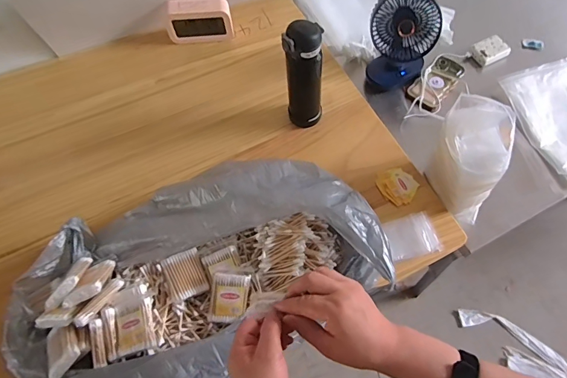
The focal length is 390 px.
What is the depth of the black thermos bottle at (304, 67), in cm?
71.4
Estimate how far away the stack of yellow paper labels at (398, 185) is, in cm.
74.9
